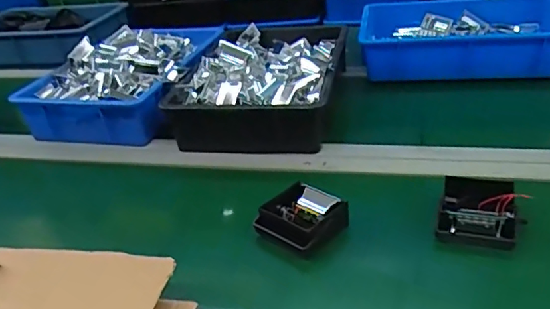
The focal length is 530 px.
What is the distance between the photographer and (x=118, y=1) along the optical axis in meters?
1.571

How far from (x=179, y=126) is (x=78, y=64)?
30.7 cm

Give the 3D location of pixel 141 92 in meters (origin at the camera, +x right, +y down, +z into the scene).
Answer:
(-0.233, -0.109, 0.925)

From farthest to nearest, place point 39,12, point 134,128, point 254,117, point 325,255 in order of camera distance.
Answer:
point 39,12 → point 325,255 → point 134,128 → point 254,117

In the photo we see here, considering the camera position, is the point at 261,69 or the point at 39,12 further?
the point at 39,12

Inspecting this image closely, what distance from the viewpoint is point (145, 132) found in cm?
93.8

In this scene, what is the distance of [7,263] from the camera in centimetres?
61.8

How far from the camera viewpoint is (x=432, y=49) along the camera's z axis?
3.429ft

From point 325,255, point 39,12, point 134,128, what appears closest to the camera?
point 134,128

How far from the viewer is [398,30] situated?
124.3 cm

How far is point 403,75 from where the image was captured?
107.7cm

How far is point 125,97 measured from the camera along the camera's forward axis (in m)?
0.925

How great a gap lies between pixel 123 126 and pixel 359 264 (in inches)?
20.83

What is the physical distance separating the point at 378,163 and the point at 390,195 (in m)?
0.110

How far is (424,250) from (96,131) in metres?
0.628

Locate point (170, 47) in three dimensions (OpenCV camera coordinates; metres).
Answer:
(-0.220, -0.226, 1.113)

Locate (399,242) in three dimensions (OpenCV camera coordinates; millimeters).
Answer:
(229, 162, 972)

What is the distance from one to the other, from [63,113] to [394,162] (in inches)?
22.53

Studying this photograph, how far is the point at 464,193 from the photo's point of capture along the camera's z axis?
67.9 centimetres

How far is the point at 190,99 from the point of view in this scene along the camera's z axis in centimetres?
87.4

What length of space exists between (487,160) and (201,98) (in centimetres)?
46.1

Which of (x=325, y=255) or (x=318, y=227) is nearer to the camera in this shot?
(x=318, y=227)

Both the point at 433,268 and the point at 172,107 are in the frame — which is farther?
the point at 433,268
